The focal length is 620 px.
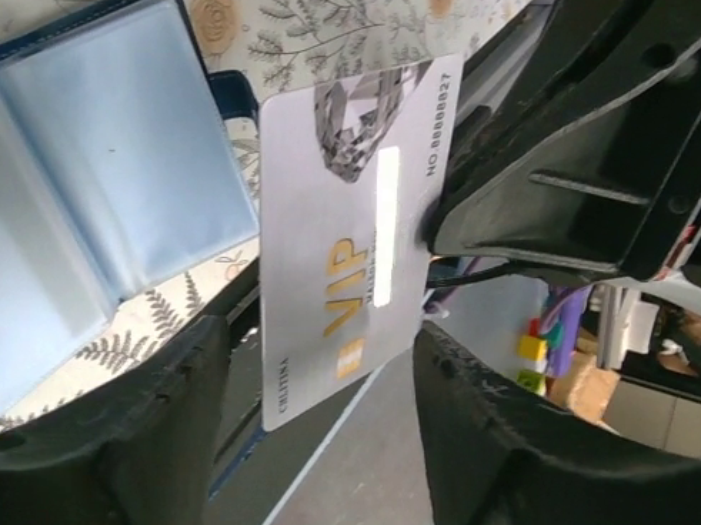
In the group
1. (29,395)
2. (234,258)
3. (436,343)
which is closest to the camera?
(436,343)

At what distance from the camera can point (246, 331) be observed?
1.046 feet

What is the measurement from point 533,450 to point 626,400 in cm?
518.4

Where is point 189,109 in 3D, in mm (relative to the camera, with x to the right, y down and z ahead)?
(-58, -55, 216)

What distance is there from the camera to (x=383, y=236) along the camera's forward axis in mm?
145

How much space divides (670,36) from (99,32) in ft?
0.548

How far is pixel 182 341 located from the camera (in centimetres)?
12.1

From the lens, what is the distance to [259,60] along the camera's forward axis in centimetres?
28.4

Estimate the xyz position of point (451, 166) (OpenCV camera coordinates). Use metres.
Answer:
(0.026, -0.025, 0.159)

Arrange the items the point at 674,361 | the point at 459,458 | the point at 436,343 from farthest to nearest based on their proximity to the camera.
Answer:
the point at 674,361 > the point at 436,343 > the point at 459,458

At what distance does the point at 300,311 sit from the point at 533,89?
91 mm

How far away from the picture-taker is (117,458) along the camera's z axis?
0.068 metres

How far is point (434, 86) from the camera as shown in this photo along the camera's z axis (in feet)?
0.431

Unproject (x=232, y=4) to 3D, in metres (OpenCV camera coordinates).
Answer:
(-0.052, -0.112, 0.263)

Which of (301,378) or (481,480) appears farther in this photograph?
(301,378)

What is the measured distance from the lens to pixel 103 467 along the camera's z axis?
0.065 meters

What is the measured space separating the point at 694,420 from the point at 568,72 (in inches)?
201.44

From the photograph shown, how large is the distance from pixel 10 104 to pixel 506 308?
60.8 cm

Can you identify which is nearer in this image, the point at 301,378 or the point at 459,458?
the point at 459,458

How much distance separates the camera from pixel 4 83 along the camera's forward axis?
0.580 ft

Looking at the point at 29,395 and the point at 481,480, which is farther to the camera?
the point at 29,395

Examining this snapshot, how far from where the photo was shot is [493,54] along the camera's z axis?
1.720 ft
